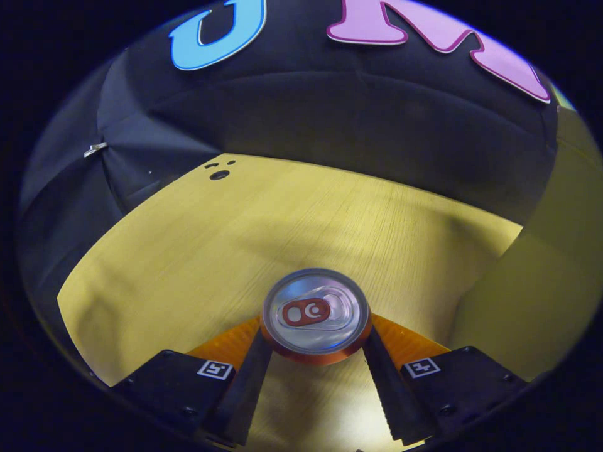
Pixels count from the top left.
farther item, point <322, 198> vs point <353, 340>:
Point <322, 198>
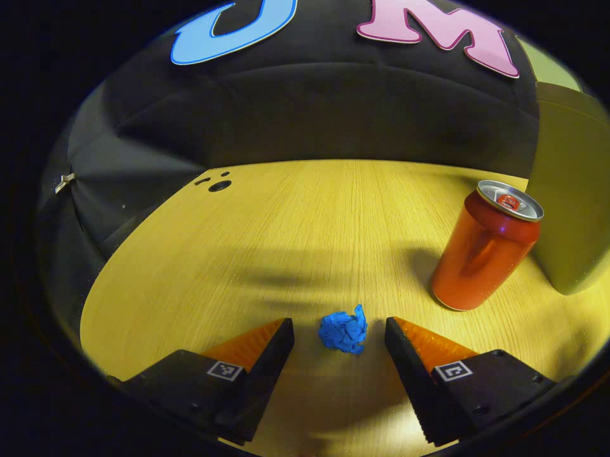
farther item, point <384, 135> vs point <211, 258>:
Point <384, 135>
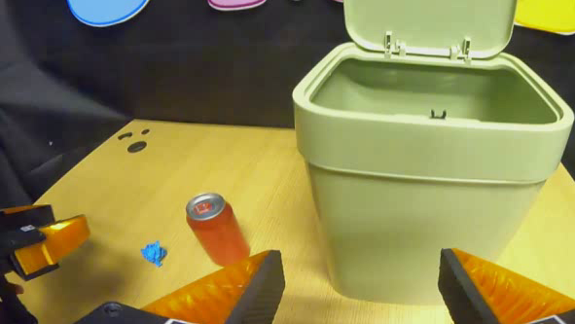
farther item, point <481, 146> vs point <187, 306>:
Point <481, 146>
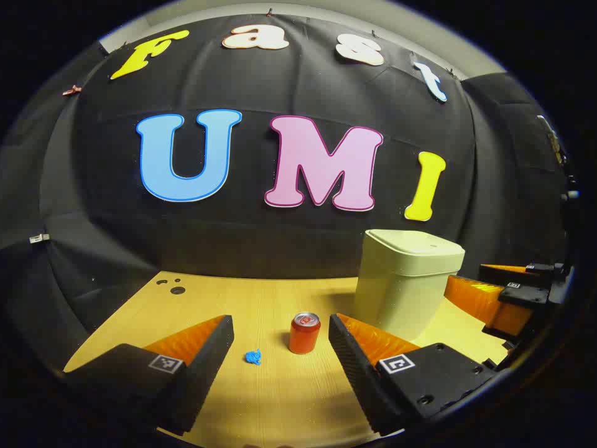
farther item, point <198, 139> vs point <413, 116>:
Point <413, 116>
